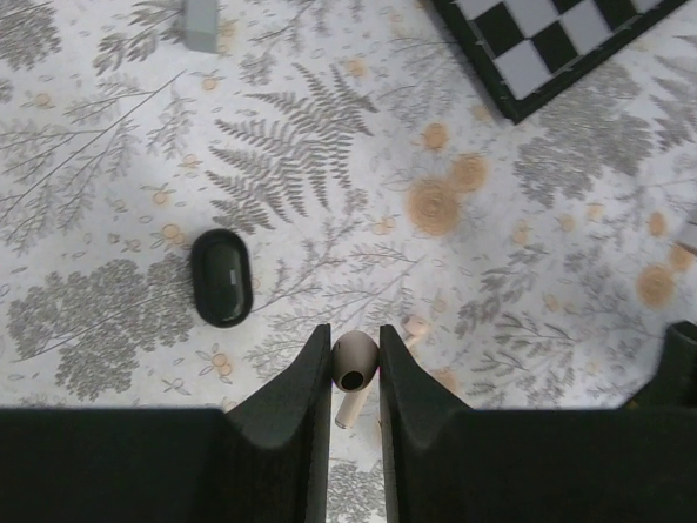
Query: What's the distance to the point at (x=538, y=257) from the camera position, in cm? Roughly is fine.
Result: 41 cm
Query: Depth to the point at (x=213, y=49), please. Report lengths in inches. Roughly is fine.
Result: 14 in
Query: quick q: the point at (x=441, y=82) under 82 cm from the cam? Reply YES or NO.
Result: YES
